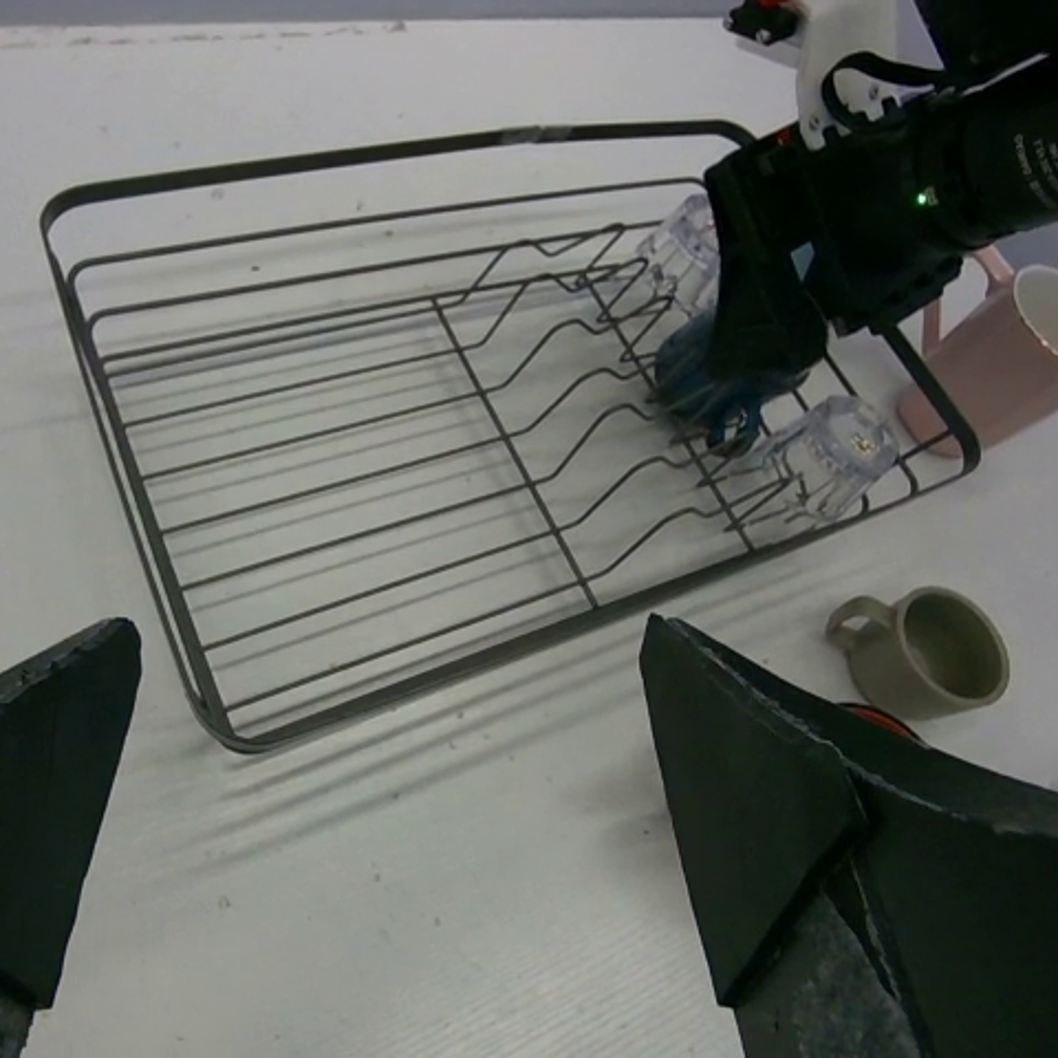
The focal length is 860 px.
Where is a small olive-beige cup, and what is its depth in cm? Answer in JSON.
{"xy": [929, 660], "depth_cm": 48.4}
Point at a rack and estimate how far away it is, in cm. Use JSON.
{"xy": [400, 463], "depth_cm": 47.3}
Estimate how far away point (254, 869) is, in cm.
36.4
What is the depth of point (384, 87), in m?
0.61
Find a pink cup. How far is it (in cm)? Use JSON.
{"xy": [1041, 342], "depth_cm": 49.3}
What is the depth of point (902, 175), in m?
0.33
